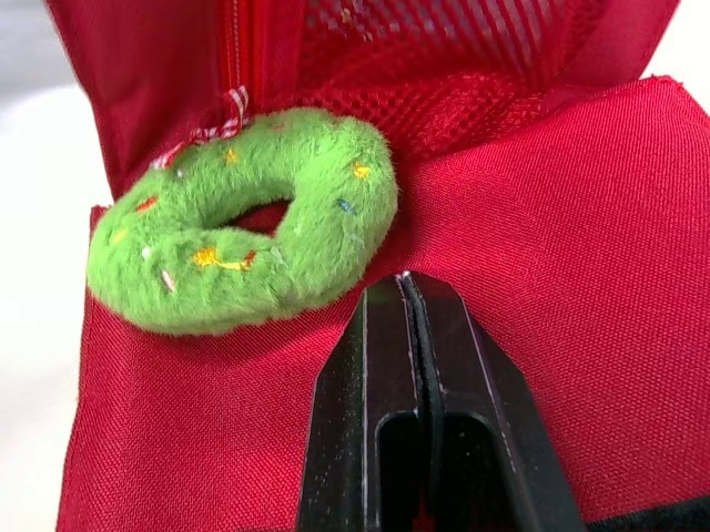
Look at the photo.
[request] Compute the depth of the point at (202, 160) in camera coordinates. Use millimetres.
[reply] I'd say 103 millimetres.
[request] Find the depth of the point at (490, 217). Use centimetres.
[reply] 10.5 centimetres or so.
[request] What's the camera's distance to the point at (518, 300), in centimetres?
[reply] 9.3 centimetres from the camera.
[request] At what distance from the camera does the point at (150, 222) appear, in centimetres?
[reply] It's roughly 9.4 centimetres from the lens.
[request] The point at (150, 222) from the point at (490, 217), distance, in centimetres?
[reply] 7.9 centimetres or so.
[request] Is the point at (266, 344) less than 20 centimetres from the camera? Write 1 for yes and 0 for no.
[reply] 1
